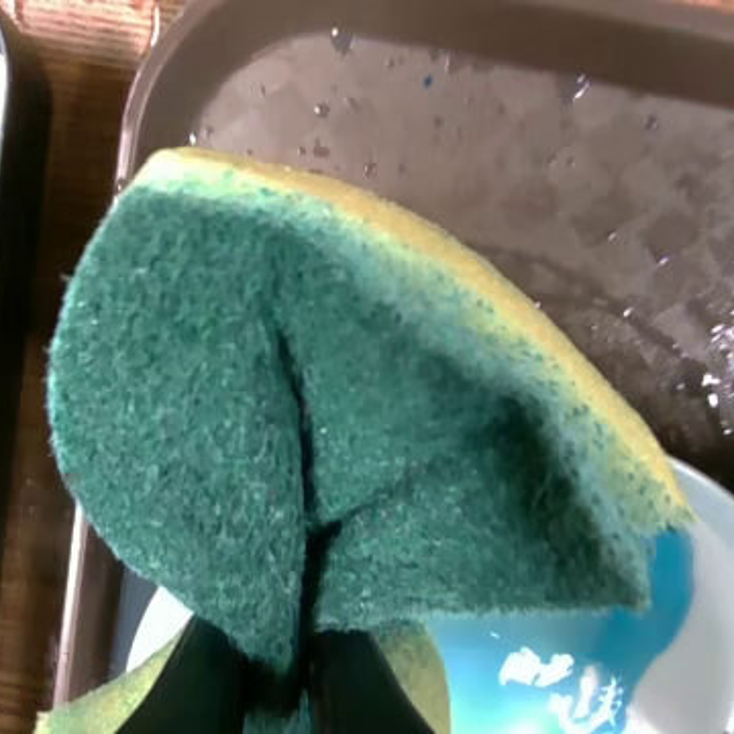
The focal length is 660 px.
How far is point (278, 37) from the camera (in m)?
0.154
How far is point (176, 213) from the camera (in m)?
0.069
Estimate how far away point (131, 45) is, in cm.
15.9
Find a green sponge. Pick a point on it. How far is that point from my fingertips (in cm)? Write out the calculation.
Where the fingertips would meet: pixel (276, 603), depth ≈ 9.5 cm
Green sponge: pixel (315, 380), depth ≈ 7.1 cm
Ahead = object depth - fingertip depth = 7.1 - 9.5 = -2.4 cm
Right of the fingertips ≈ 0.4 cm
Down from the fingertips ≈ -3.2 cm
Straight-line distance = √(ahead² + right² + down²) = √((-2.4)² + 0.4² + (-3.2)²) = 4.0 cm
